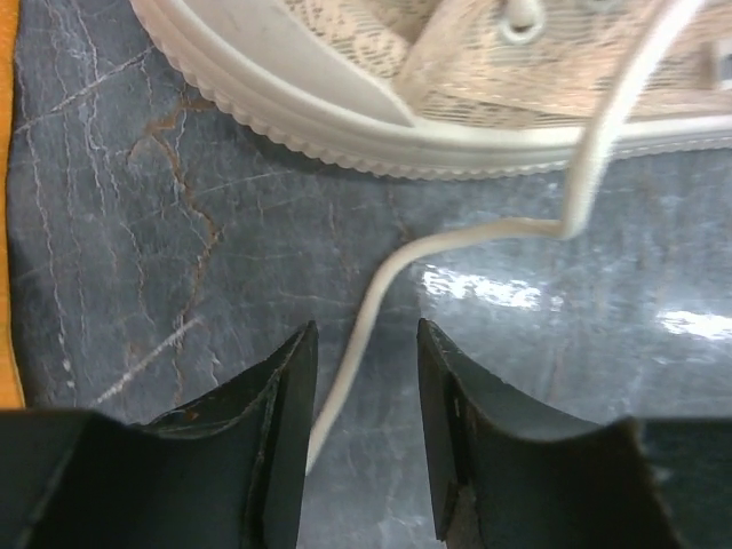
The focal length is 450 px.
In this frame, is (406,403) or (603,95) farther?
(406,403)

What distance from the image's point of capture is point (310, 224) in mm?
147

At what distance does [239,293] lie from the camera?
0.152 metres

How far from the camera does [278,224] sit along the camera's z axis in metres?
0.147

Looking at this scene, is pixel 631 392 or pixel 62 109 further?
pixel 631 392

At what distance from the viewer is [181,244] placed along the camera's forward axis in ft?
0.481

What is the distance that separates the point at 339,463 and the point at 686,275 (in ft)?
0.478

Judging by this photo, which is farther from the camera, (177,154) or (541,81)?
(177,154)

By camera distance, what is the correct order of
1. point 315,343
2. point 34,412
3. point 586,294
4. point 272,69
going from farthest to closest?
point 586,294
point 315,343
point 272,69
point 34,412

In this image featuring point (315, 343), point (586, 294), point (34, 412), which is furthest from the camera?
point (586, 294)

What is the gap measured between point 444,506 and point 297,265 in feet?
0.286

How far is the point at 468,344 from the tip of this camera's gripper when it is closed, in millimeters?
39

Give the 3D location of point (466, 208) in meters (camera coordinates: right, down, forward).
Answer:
(0.031, -0.022, 0.149)

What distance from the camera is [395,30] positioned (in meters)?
0.091

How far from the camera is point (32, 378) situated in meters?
0.155

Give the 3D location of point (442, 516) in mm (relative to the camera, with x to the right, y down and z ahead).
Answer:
(15, 51, 95)

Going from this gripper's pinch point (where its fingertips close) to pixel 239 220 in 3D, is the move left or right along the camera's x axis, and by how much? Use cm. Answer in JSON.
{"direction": "left", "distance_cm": 4.2}

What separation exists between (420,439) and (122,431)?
0.146 m

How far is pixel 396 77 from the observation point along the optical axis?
3.66 inches

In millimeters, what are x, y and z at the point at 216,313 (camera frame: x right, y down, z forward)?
(-53, 13, 153)

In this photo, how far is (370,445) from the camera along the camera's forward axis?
0.169 m

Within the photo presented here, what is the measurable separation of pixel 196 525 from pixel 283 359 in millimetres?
54

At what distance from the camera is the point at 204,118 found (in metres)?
0.137

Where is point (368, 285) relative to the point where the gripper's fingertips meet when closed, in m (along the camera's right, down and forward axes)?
(0.000, -0.015, 0.004)

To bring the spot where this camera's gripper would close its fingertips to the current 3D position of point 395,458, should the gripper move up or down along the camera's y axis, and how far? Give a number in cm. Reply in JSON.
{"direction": "down", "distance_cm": 5.1}

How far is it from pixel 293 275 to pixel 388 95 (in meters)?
0.075

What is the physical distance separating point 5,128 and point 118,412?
99 mm
